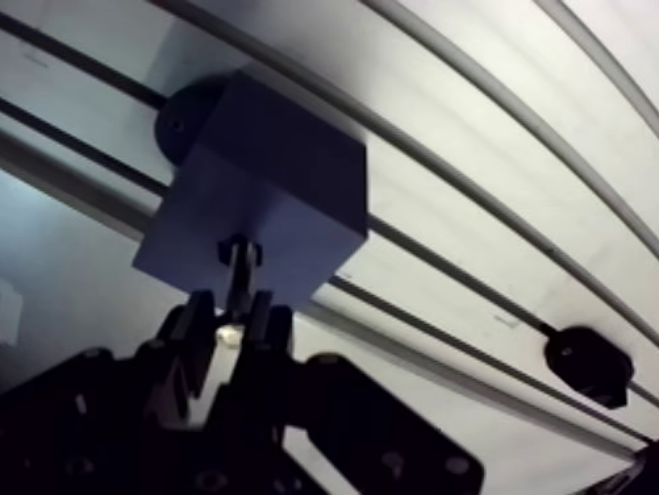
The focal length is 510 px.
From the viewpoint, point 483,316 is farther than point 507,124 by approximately four inches.
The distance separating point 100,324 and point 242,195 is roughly eight inches.
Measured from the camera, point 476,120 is nine inches away.
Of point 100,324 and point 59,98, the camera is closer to point 59,98.
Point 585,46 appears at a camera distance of eight inches.
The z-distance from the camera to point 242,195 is seven inches.
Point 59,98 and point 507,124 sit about nine inches from each other.
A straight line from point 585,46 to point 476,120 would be three inches long.
